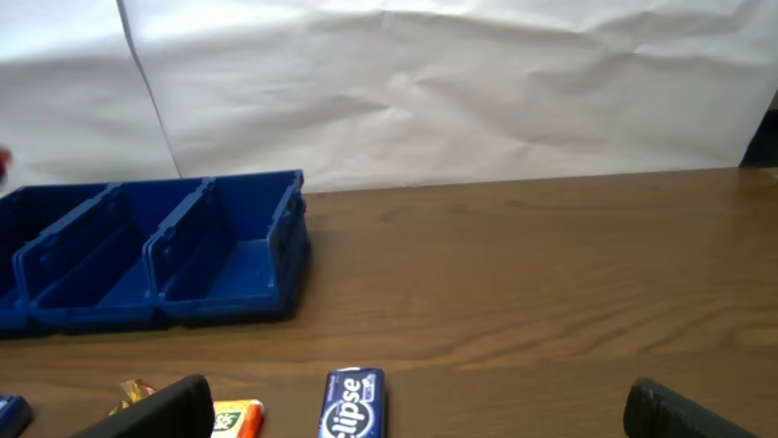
Query: Work out how the tool tip must move in its own frame to touch the blue pack near (x=351, y=429). (Unit: cm) Just the number. Positive means right and down and forward.
Result: -4.3, 14.3, 10.0
